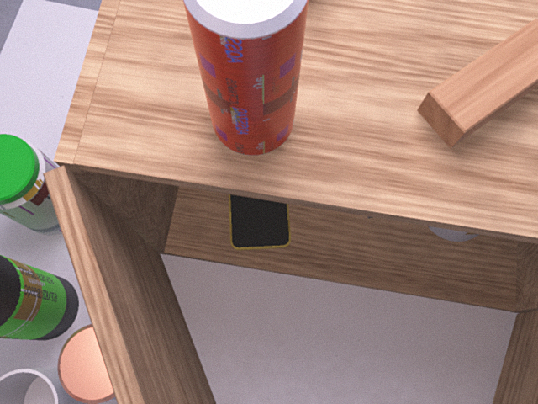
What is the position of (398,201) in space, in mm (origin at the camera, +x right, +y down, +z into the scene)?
(80, 0, 319)

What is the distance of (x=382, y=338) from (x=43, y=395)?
0.391 meters

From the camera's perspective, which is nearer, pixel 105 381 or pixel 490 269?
pixel 105 381

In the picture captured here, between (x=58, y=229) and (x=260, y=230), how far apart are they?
0.792 feet

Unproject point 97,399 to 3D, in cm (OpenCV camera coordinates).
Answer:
(-16.0, 18.3, 47.7)

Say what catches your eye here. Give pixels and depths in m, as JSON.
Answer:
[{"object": "block", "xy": [483, 87], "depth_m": 0.312}]

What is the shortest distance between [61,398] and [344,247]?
345 mm

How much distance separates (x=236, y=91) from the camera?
0.244 m

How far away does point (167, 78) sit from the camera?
0.342 m

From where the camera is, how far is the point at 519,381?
21.12 inches

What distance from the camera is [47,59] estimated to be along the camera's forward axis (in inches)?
27.63

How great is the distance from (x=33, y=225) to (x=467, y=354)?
0.521 meters

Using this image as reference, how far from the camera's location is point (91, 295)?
302 millimetres

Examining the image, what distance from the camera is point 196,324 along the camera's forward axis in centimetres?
60.3

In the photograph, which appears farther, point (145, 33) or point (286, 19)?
point (145, 33)

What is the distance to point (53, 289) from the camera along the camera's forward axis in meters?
0.540

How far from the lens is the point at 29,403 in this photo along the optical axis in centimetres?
57.4
